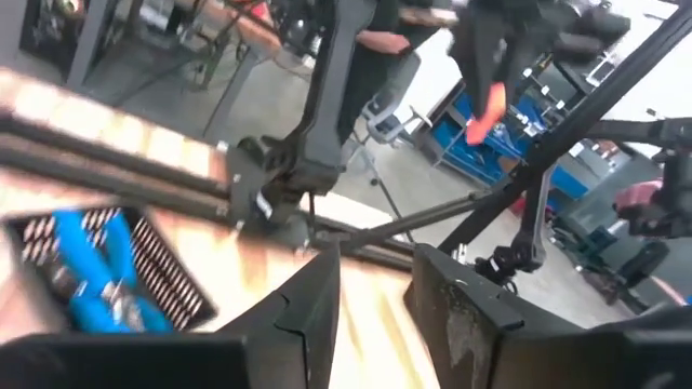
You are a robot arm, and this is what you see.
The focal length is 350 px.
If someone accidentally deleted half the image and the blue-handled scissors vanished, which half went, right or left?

Left.

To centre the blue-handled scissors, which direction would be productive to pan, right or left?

Left.

